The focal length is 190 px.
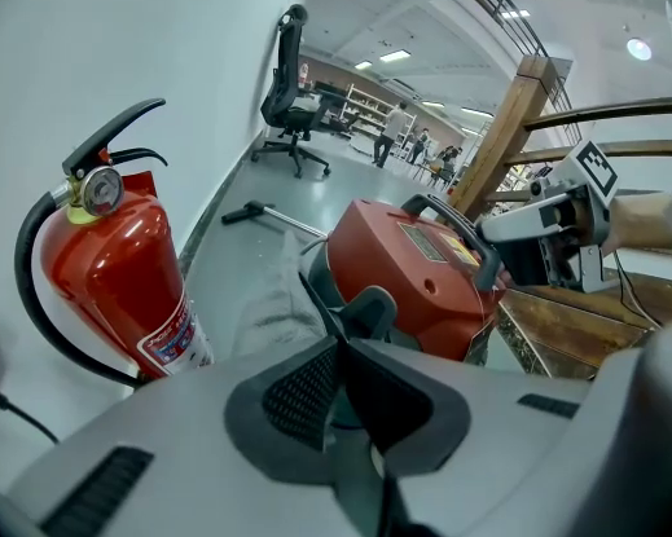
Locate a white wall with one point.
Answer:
(83,23)

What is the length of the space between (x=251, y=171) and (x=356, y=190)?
835 mm

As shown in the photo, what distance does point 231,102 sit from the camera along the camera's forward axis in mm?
563

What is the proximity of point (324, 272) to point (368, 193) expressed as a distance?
155.8cm

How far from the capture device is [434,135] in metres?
4.19

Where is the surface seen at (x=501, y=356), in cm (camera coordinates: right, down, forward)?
(73.9, 42.0, 69.4)

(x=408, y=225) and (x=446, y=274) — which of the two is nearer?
(x=446, y=274)

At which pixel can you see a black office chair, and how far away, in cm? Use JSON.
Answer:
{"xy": [293, 92], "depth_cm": 91.4}

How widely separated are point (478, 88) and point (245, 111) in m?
4.92

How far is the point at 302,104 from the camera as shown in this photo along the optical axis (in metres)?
1.01

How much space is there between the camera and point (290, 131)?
1255mm

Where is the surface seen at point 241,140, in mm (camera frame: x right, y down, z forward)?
(-570, -746, 946)

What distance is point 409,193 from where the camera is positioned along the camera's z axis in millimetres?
2216

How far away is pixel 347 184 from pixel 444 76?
14.503 feet

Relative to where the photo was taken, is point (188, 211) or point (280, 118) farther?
point (280, 118)

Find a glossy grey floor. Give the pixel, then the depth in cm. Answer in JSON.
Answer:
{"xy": [250, 193], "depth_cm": 93.3}

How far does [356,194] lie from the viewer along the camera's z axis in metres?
1.46

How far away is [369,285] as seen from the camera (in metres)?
0.16

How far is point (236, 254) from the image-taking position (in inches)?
24.66

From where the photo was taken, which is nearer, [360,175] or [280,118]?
[280,118]
